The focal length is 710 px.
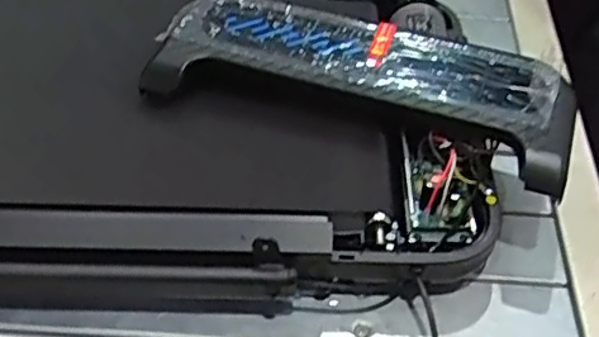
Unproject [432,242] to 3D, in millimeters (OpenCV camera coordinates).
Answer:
(151, 84, 802)

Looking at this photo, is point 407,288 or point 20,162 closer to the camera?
point 407,288

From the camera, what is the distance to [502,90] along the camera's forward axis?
0.811m

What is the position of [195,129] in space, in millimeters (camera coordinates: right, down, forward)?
(-130, -48, 901)

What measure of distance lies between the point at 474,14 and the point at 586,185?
382 mm

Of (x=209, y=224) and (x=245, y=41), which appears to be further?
(x=245, y=41)

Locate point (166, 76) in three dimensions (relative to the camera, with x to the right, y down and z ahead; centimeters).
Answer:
(-16.3, -11.3, 88.4)

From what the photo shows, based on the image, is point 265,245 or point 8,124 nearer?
point 265,245

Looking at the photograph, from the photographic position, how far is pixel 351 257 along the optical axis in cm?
74.5

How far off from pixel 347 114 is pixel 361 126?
2.2 cm

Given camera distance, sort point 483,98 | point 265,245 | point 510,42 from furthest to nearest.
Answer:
1. point 510,42
2. point 483,98
3. point 265,245

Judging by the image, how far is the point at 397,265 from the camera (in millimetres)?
751

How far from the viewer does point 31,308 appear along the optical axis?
29.98 inches

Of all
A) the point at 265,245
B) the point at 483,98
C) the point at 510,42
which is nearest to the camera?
the point at 265,245

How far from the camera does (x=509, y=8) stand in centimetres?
119.9

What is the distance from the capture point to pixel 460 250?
779 millimetres

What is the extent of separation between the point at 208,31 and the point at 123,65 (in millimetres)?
116

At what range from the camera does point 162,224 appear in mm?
755

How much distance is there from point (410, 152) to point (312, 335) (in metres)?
0.249

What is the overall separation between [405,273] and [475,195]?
132 millimetres

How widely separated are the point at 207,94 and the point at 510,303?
17.24 inches

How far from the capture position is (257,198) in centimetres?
92.1

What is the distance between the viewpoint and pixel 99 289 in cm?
75.6
